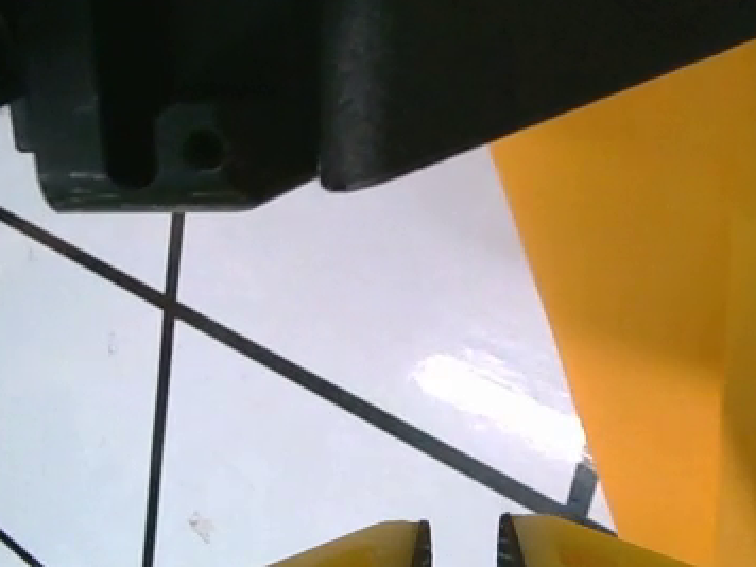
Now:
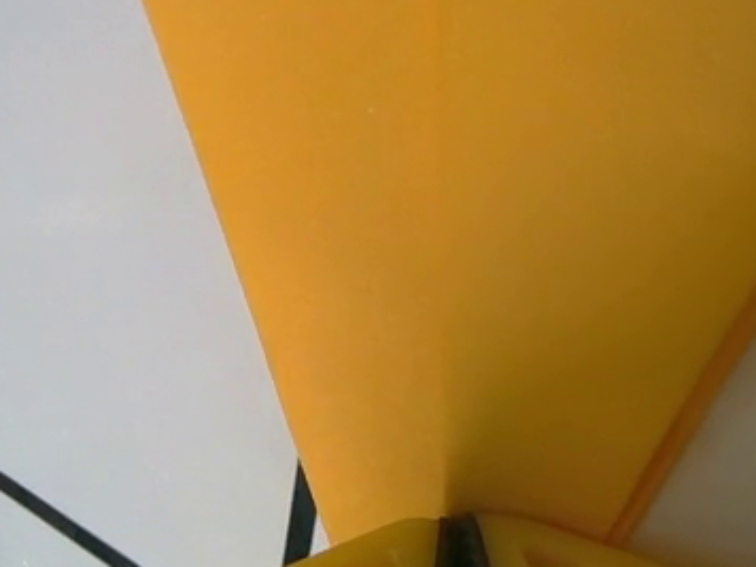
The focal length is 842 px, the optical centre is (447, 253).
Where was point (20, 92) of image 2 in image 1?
hidden
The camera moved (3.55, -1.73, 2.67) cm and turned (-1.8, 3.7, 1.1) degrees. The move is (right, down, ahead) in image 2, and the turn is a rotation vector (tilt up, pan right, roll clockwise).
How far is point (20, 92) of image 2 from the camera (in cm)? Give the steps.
Match in image 1: hidden, so can't triangulate
Depth ~ 11.4 cm
